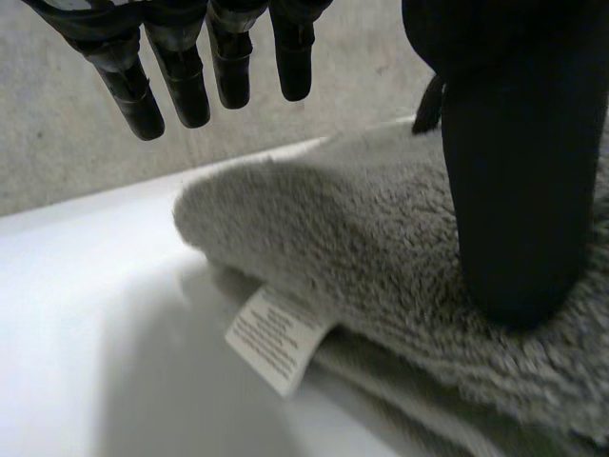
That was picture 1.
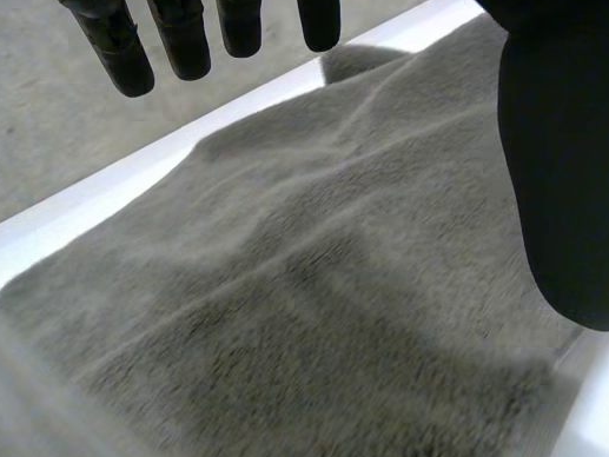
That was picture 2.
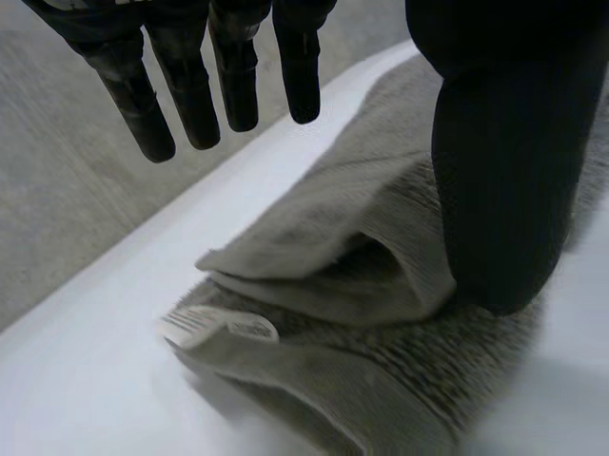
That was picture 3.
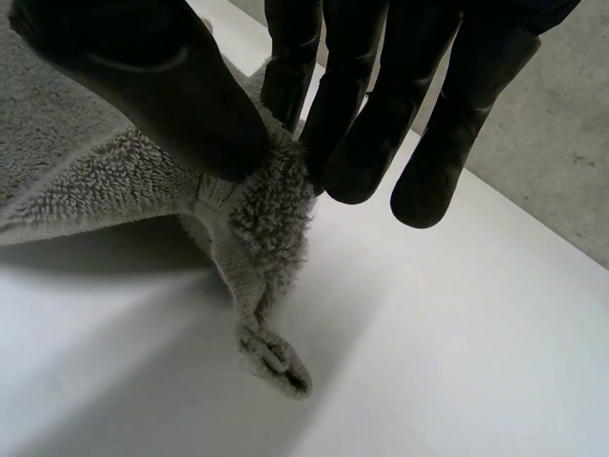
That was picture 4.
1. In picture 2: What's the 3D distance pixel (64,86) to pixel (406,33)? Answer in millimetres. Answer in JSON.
{"value_mm": 535}
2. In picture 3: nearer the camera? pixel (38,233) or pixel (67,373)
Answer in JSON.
{"value": "pixel (67,373)"}
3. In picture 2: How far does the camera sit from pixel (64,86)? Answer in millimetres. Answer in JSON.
{"value_mm": 654}
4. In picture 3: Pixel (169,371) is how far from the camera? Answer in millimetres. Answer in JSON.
{"value_mm": 290}
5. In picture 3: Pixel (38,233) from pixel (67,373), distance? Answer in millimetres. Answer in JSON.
{"value_mm": 299}
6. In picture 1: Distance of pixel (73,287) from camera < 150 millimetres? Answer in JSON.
{"value": false}
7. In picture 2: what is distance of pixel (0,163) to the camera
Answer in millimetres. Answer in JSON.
{"value_mm": 643}
